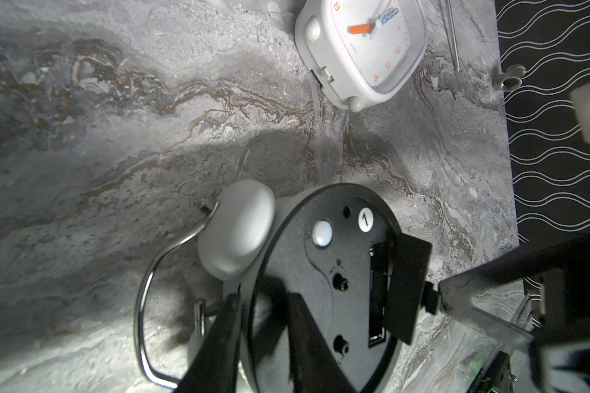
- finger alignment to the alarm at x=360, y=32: right 7 centimeters, up 10 centimeters
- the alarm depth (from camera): 15 centimeters
